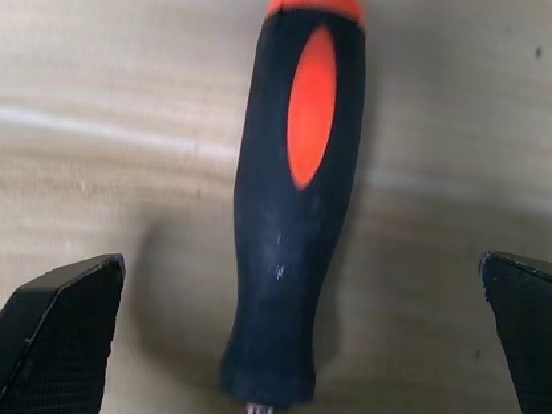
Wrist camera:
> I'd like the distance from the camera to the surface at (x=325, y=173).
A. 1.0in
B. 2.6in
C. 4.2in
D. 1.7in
C
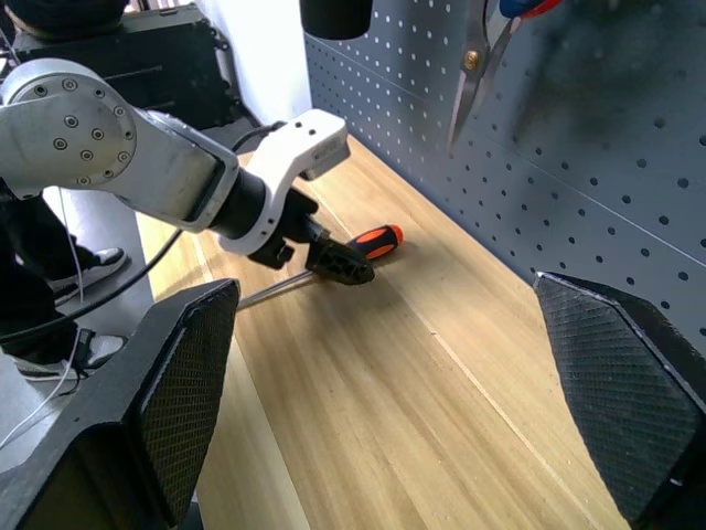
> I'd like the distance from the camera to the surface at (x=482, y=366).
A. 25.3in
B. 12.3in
B
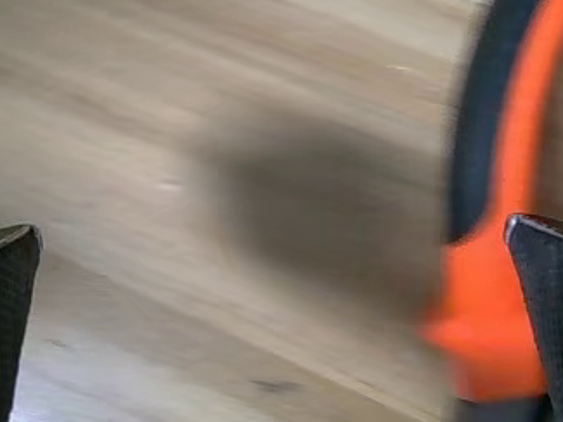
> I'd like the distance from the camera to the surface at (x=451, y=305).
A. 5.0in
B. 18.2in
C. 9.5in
A
